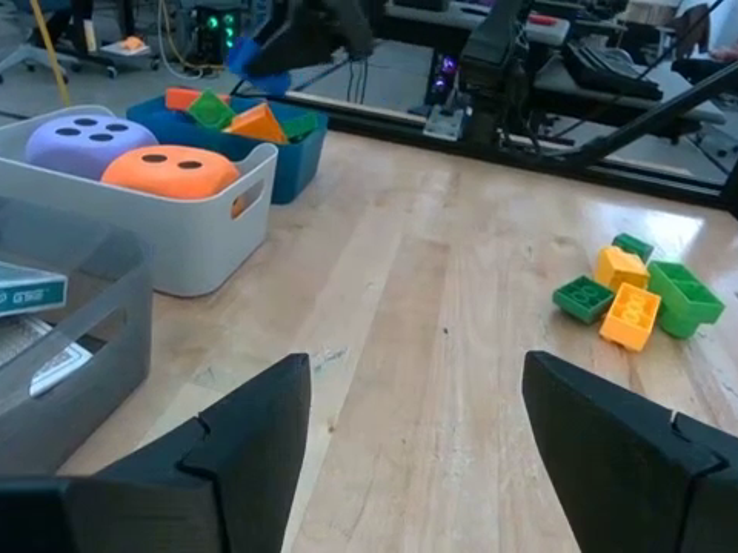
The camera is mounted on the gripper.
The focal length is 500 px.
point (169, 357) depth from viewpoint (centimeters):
32.2
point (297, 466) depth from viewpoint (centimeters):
9.3
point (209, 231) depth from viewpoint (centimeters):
34.7
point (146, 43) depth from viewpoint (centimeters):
297.9
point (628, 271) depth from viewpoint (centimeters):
42.9
